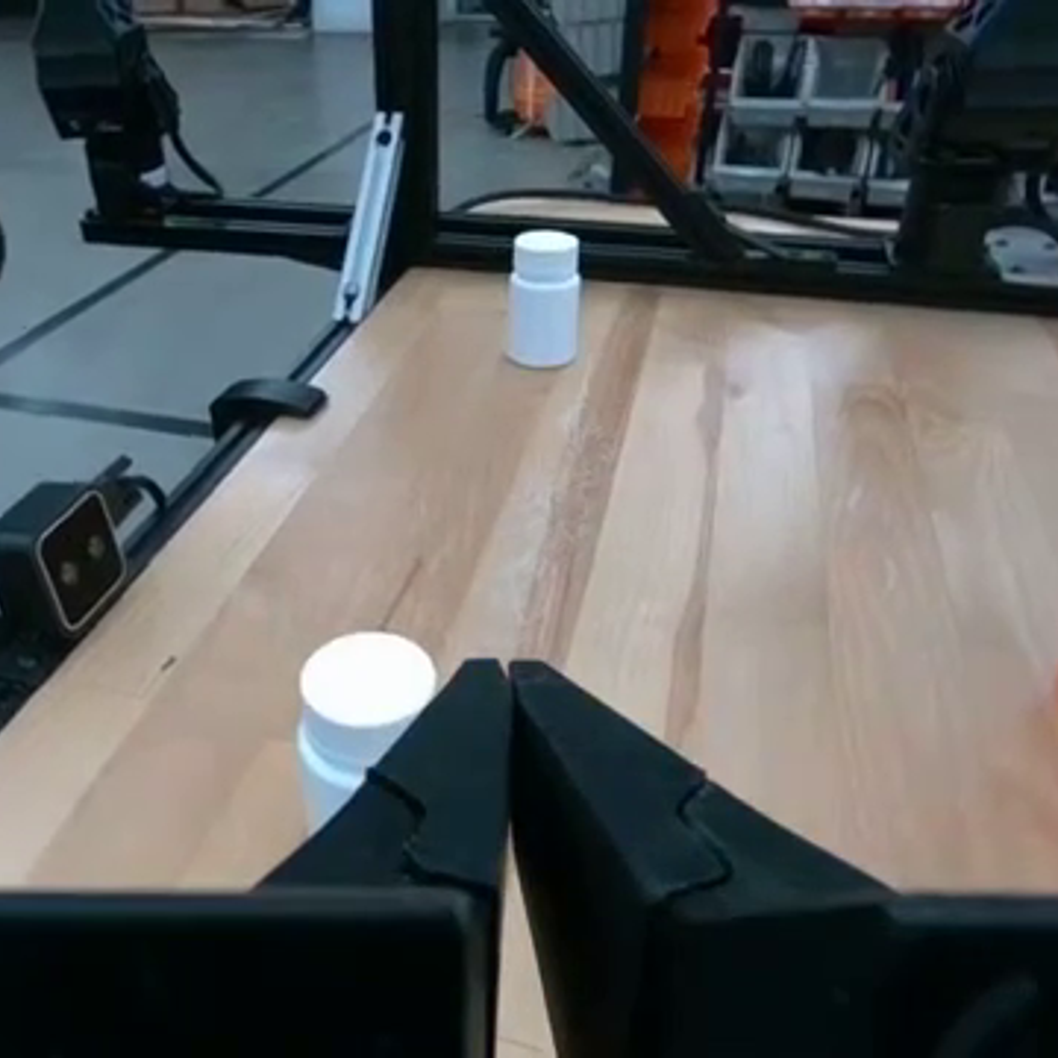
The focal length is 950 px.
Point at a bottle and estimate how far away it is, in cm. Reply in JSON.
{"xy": [542, 298], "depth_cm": 53.0}
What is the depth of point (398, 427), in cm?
49.8
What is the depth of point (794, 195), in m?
2.023
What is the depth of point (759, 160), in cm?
203.4
